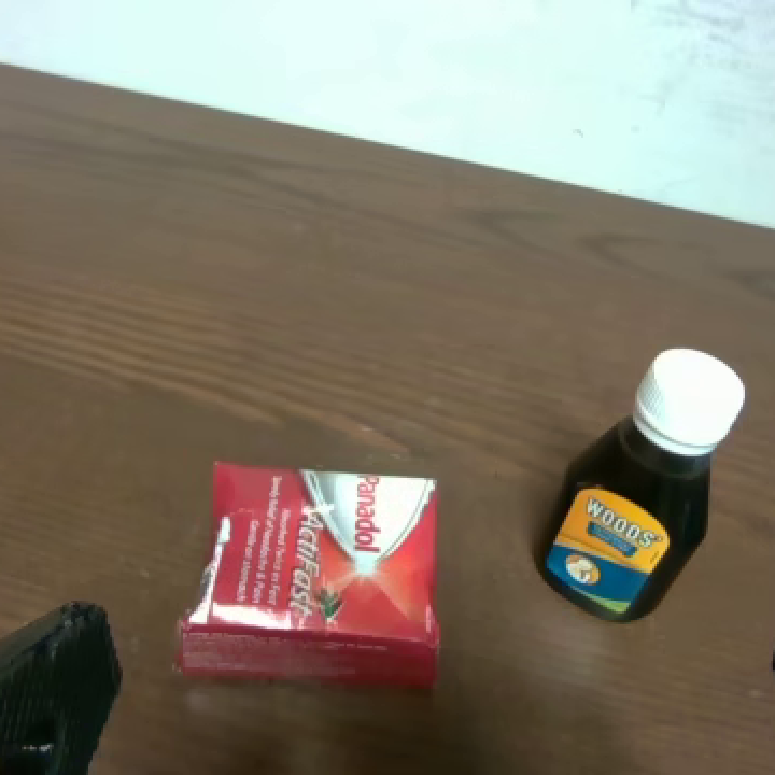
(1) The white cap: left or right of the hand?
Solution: Right.
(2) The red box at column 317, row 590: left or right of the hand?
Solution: Left.
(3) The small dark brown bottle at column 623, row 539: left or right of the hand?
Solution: Right.
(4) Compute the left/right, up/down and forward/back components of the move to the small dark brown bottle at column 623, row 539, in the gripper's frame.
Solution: Right 6.9 cm, down 8.4 cm and forward 12.8 cm.
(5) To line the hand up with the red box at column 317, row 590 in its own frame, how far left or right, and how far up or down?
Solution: Left 3.7 cm and down 9.1 cm.
